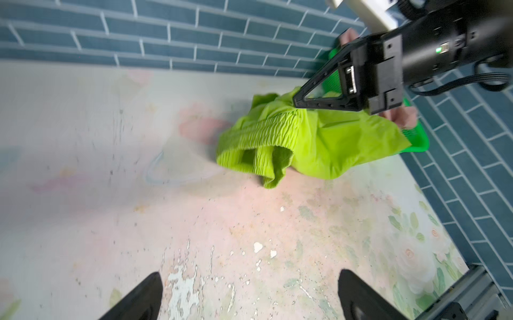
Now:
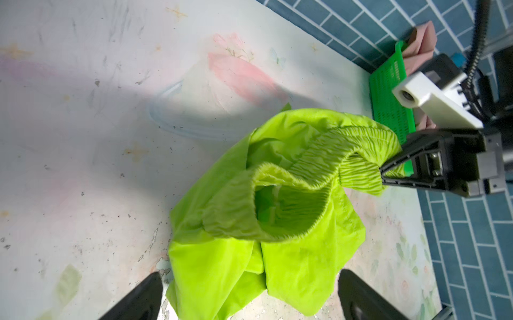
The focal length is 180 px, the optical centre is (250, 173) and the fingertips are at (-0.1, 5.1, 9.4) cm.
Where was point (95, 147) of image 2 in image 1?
[116, 212]
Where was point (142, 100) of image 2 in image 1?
[140, 173]
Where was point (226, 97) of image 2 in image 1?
[195, 148]
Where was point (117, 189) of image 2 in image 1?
[134, 234]
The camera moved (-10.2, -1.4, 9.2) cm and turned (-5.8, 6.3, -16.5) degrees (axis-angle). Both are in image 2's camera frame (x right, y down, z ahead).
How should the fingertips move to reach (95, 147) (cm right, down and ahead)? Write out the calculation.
In image 1: (116, 212)
Lens distortion: small
Corrected for the turn = (116, 212) rotated by (5.8, -6.3, 16.5) degrees = (80, 150)
Disparity in x = 80 - 95 = -15 px
Pixels from centre = 80 - 250 = -170 px
Depth = (focal length * move right - pixels from centre * move ahead) / disparity = (180 * (-10.2) - (-170) * 9.2) / (-15) = (-1836 - (-1564)) / (-15) = -272 / (-15) = 18.1 cm
Right of the camera = (x - centre x) * depth / focal length = (95 - 250) * 18.1 / 180 = -15.6 cm
Down from the camera = (y - centre y) * depth / focal length = (147 - 173) * 18.1 / 180 = -2.6 cm
Offset = (right, down, depth) - fingertips = (-15.6, -2.6, 18.1) - (-0.1, 5.1, 9.4) = (-15.5, -7.7, 8.7) cm
Would the fingertips close on that exact spot? no
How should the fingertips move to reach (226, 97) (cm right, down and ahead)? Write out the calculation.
In image 1: (195, 148)
Lens distortion: small
Corrected for the turn = (195, 148) rotated by (5.8, -6.3, 16.5) degrees = (184, 109)
Disparity in x = 184 - 226 = -42 px
Pixels from centre = 184 - 250 = -66 px
Depth = (focal length * move right - pixels from centre * move ahead) / disparity = (180 * (-10.2) - (-66) * 9.2) / (-42) = (-1836 - (-607.2)) / (-42) = -1228.8 / (-42) = 29.3 cm
Right of the camera: about -3.9 cm
Down from the camera: about -11.6 cm
Offset = (right, down, depth) - fingertips = (-3.9, -11.6, 29.3) - (-0.1, 5.1, 9.4) = (-3.8, -16.7, 19.9) cm
Would the fingertips close on that exact spot? no
